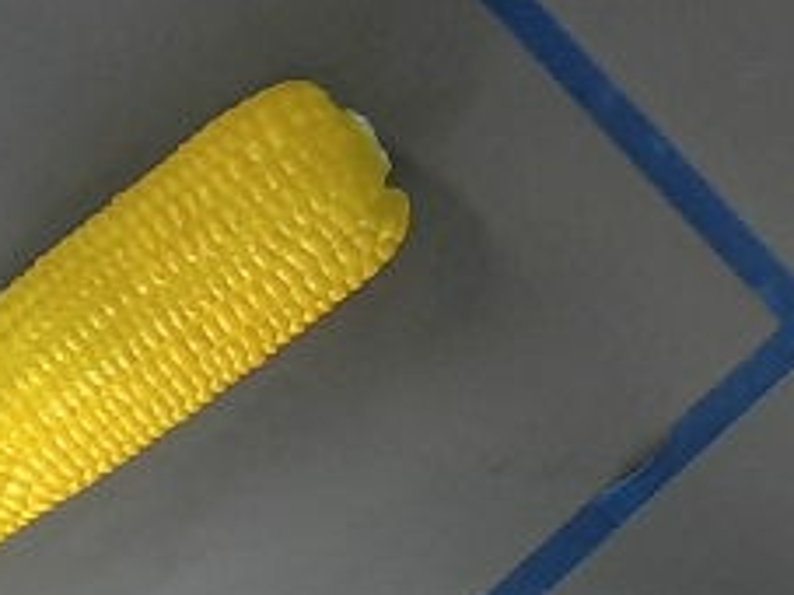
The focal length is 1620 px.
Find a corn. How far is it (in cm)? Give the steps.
Location: (267, 218)
Opposite edges: (7, 291), (134, 453)
Size in pixels = √((134 - 7)² + (453 - 291)²) = 206 px
True size ≈ 4.7 cm
Depth = focal length × true size / size in pixels = 1620 × 4.7 / 206 = 37.0 cm
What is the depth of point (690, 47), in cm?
38.8
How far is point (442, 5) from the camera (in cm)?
39.1
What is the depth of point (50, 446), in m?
0.366
